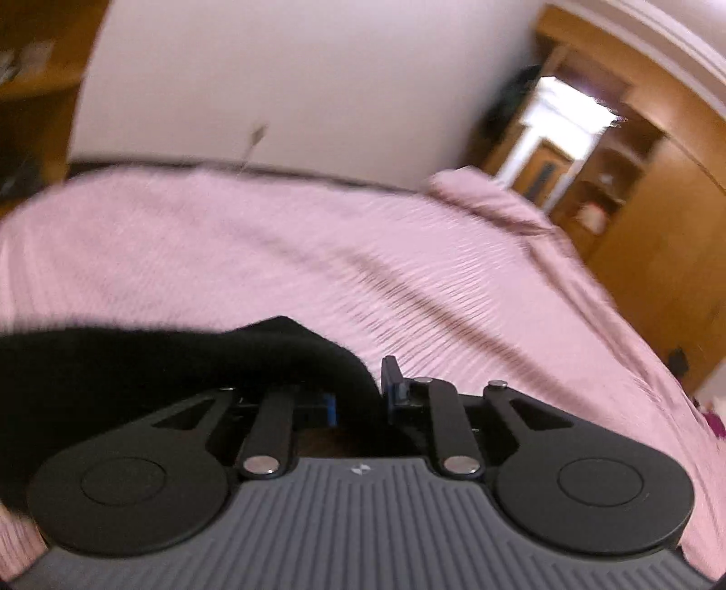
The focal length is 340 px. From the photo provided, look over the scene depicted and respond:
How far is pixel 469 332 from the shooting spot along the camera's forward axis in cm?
35.5

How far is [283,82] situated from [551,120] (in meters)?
2.888

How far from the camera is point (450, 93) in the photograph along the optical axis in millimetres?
1907

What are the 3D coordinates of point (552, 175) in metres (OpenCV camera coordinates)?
(1.832, -1.081, 2.736)

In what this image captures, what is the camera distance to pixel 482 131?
100.59 inches

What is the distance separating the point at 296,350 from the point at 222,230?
8.93 inches

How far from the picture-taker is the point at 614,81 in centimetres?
168.4

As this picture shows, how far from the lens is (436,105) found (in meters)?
1.920

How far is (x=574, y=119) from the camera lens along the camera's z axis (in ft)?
8.449

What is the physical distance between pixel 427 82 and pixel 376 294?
1869 mm

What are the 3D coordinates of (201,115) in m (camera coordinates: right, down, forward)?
(-0.592, -0.643, 1.041)

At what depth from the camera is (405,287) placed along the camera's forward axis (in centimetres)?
36.5

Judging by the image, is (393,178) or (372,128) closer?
(372,128)

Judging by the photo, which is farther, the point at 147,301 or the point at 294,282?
the point at 294,282

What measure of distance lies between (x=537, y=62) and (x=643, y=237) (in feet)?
5.709

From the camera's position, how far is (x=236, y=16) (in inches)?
31.37

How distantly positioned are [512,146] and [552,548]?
2.888 meters

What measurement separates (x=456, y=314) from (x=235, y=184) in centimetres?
29.8

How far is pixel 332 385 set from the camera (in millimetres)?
107

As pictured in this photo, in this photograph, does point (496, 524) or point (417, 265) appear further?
point (417, 265)

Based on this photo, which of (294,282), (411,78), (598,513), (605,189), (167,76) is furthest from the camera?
(605,189)

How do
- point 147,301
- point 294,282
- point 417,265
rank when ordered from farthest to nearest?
point 417,265
point 294,282
point 147,301

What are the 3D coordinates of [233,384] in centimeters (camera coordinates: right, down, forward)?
(-4.1, 3.1, 10.1)
